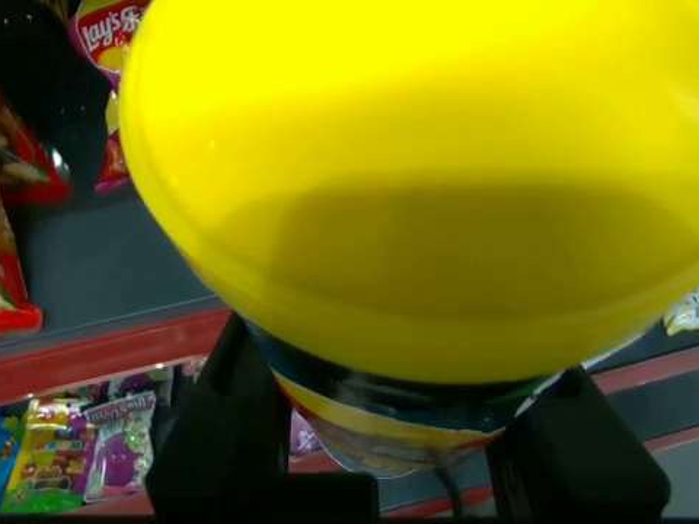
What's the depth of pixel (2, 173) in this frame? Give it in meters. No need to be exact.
0.43 meters
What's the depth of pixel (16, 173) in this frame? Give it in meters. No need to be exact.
0.44 meters
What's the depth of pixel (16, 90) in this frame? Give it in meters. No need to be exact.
0.49 meters
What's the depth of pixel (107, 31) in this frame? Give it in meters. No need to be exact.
0.40 meters
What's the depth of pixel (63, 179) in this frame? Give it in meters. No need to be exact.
0.46 meters
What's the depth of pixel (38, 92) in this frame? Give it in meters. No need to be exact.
0.49 meters
